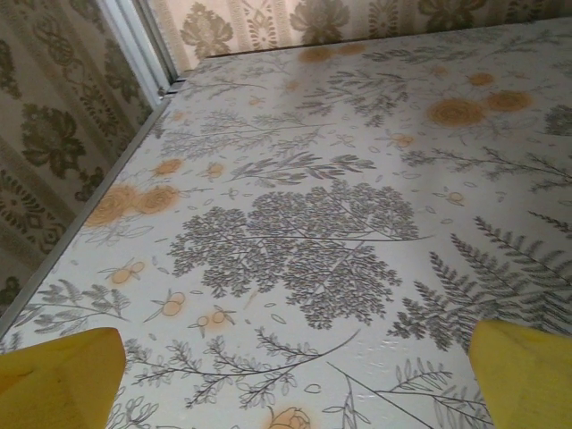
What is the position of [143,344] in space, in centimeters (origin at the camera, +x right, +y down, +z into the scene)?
(-7.8, 6.9, 18.5)

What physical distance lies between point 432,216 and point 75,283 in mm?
228

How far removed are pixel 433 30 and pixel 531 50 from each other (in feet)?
0.356

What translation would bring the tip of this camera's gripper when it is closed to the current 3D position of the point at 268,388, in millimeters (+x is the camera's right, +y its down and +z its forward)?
(-11, 45, 65)

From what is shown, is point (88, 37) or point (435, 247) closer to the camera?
point (435, 247)

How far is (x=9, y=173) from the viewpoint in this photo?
0.287 meters

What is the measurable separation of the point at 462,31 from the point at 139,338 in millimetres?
407

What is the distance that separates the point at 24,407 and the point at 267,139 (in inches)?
9.90

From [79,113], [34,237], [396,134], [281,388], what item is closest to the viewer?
[281,388]

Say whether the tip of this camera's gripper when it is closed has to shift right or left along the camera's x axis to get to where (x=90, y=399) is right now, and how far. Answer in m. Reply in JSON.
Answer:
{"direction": "left", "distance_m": 0.049}

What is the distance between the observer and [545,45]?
31.3cm

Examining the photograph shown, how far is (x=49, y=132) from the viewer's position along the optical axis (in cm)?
32.3

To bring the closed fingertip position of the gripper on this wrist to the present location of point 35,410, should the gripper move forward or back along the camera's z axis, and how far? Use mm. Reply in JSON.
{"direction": "back", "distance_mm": 29}

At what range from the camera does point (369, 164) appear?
0.248 meters

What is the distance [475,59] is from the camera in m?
0.319

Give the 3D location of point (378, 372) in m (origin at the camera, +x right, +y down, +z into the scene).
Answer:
(0.040, 0.070, 0.155)

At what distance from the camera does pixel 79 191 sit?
1.164 ft

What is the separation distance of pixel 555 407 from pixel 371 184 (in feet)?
0.587

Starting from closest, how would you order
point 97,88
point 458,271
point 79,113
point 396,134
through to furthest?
point 458,271, point 396,134, point 79,113, point 97,88

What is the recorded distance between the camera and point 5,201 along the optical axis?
28.5 centimetres

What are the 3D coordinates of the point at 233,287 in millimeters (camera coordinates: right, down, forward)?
(-32, 41, 199)

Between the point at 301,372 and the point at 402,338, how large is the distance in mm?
50

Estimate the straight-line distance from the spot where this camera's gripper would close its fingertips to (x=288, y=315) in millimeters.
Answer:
90

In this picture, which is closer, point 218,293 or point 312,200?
point 218,293

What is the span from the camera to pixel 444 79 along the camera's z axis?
30.5cm

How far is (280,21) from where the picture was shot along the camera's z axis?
40.6 cm

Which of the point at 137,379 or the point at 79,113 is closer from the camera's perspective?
the point at 137,379
